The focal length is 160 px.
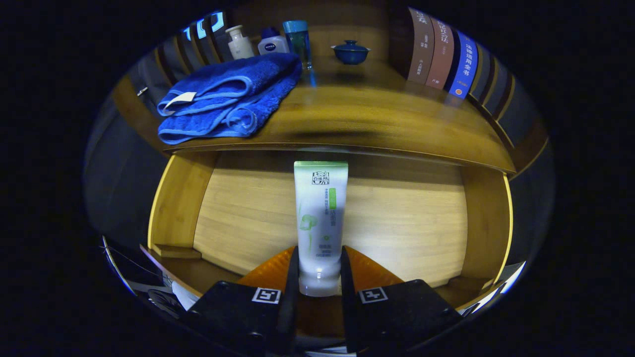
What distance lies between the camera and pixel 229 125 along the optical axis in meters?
0.127

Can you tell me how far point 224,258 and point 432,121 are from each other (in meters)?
0.378

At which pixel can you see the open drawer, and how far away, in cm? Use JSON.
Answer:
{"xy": [412, 218], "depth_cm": 21.7}

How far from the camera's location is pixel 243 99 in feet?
0.419

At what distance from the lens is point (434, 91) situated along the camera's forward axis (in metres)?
0.169

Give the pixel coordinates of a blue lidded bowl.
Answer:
(349,52)

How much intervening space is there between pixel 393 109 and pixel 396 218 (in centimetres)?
17.1

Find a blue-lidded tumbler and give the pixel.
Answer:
(298, 40)

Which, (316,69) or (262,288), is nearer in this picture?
(262,288)

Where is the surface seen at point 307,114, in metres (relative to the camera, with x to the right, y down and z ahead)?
(-0.014, -0.082, 0.150)

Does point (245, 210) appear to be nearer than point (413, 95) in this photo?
No

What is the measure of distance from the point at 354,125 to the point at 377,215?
0.152m

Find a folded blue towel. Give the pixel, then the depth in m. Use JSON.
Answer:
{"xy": [228, 101], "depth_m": 0.119}

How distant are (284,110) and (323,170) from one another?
0.335 feet

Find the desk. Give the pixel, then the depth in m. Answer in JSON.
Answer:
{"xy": [377, 119], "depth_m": 0.140}

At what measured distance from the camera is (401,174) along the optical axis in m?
0.243

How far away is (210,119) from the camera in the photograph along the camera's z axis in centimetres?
12.3

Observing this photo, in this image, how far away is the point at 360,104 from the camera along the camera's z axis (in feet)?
0.500

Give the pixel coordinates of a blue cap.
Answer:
(269, 32)

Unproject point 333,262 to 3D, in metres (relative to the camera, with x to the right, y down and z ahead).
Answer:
(0.010, 0.070, 0.116)

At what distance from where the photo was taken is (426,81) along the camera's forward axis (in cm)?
17.4

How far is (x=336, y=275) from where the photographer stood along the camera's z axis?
0.114 metres

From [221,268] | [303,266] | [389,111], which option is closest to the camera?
[303,266]
